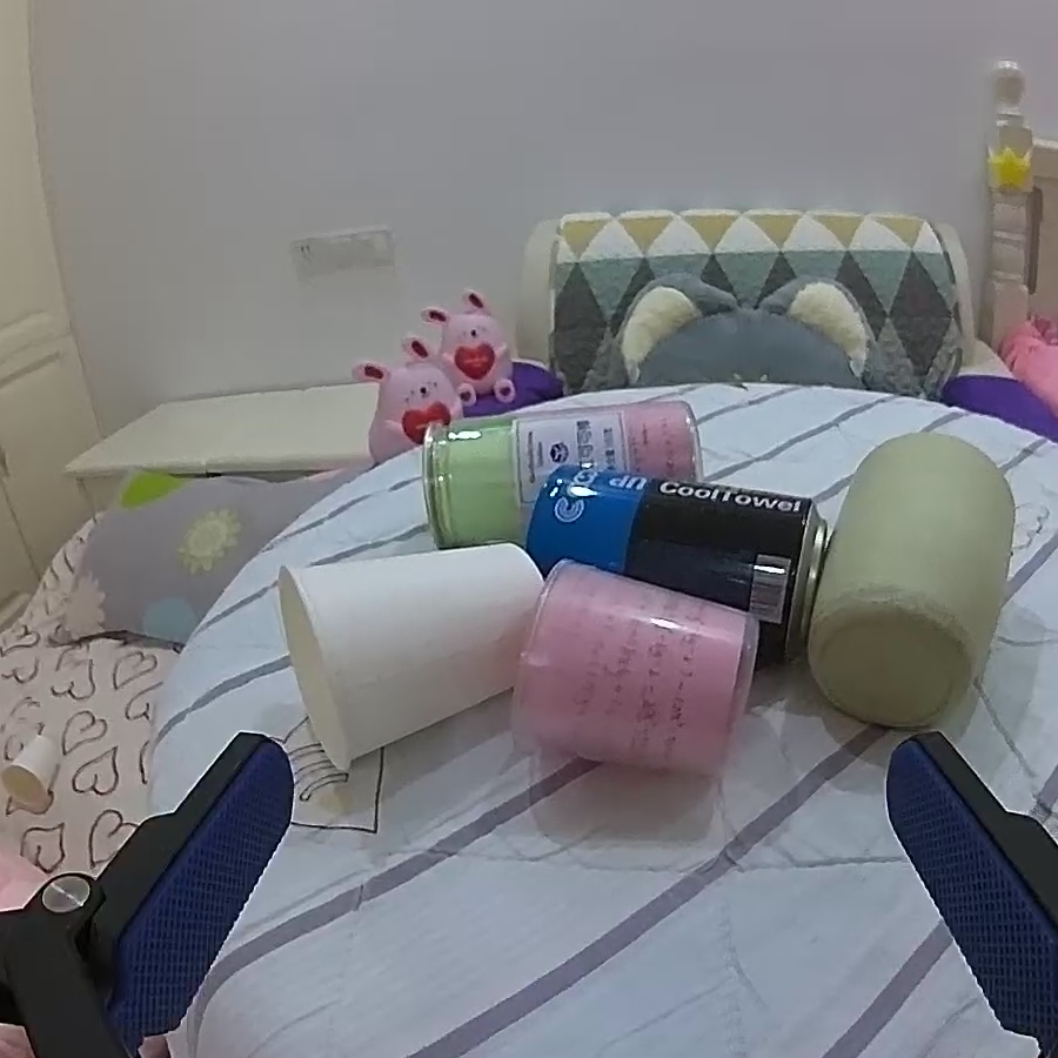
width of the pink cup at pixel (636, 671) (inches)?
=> approx. 2.7 inches
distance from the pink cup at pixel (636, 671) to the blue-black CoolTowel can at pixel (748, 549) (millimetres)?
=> approx. 69 millimetres
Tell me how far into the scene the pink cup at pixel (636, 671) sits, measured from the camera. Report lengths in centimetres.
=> approx. 21.0 centimetres
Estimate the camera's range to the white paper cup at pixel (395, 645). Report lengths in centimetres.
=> approx. 21.9 centimetres
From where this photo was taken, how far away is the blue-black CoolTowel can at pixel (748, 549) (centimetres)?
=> approx. 25.2 centimetres
